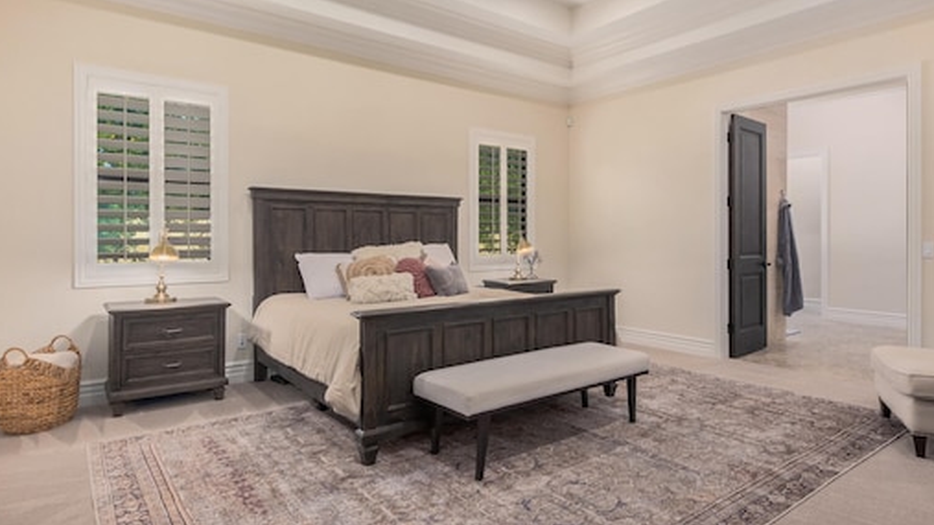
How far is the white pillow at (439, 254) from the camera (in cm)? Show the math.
Opposite edges: (423, 254), (454, 254)
Physical size ≈ 29.8 cm
Size in pixels = 454 − 423 = 31 px
Focal length ≈ 570 px
Distance = focal length × physical size ÷ size in pixels = 570 × 29.8 ÷ 31 = 547.9 cm
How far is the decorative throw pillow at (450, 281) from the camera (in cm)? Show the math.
Opposite edges: (428, 279), (466, 279)
Physical size ≈ 31.4 cm
Size in pixels = 466 − 428 = 38 px
Distance = focal length × physical size ÷ size in pixels = 570 × 31.4 ÷ 38 = 471.0 cm
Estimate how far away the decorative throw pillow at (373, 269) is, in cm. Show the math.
Opposite edges: (343, 272), (396, 262)
Physical size ≈ 41.9 cm
Size in pixels = √((396 − 343)² + (272 − 262)²) = 54 px
Distance = focal length × physical size ÷ size in pixels = 570 × 41.9 ÷ 54 = 442.3 cm
